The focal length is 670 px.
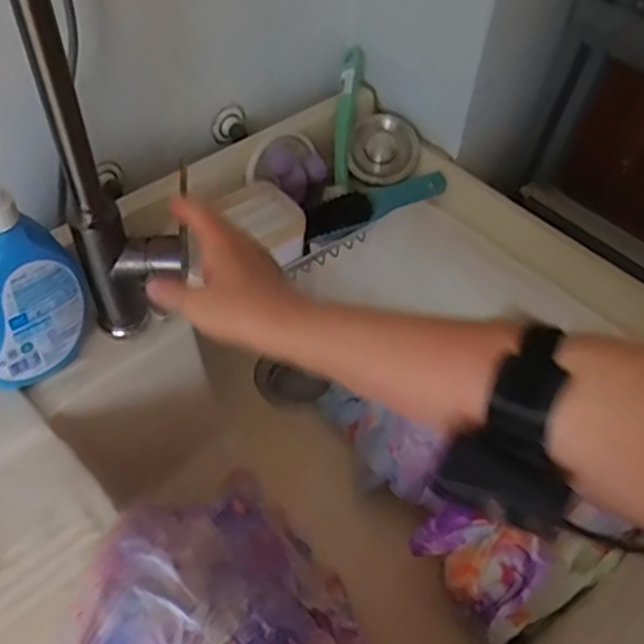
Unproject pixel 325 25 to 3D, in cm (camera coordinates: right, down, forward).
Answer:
(0.4, -33.0, 74.4)

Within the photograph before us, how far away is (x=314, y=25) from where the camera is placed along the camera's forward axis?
74.2cm

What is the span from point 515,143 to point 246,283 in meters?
0.463

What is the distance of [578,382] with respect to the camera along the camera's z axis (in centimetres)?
34.6

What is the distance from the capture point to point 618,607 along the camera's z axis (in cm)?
46.7

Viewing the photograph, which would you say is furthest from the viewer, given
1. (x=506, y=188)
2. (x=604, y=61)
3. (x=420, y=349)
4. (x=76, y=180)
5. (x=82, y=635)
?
(x=506, y=188)

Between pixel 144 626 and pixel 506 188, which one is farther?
pixel 506 188

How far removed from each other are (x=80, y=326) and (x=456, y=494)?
0.366 m

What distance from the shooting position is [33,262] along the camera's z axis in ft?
1.619

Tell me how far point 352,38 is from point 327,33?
0.093ft

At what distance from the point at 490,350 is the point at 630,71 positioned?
1.367 ft

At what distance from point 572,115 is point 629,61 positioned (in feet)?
0.346

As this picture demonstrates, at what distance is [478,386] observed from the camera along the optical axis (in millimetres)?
362

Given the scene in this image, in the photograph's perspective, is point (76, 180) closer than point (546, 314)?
Yes

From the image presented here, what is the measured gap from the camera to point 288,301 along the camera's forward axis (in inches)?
16.58

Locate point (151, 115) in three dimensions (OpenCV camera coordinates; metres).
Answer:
(-0.193, -0.234, 0.755)

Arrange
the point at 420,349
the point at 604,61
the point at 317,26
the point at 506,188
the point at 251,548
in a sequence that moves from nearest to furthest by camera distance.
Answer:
the point at 420,349 → the point at 251,548 → the point at 604,61 → the point at 317,26 → the point at 506,188

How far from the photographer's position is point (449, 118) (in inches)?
29.73

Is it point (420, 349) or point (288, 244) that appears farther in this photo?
point (288, 244)

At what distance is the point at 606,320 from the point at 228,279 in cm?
39.3

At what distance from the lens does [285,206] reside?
666 mm

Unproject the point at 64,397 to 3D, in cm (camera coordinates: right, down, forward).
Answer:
(-23.3, 6.8, 60.5)

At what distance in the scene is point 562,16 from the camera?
635 mm
